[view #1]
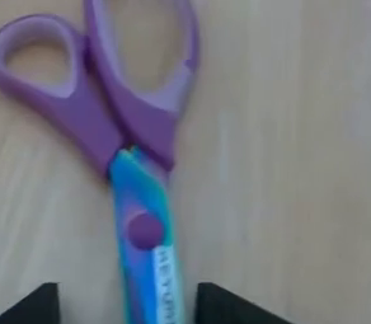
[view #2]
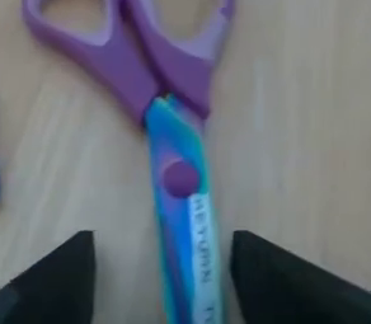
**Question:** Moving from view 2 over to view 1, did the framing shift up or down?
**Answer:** Up

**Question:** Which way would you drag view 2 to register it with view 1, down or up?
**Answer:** Down

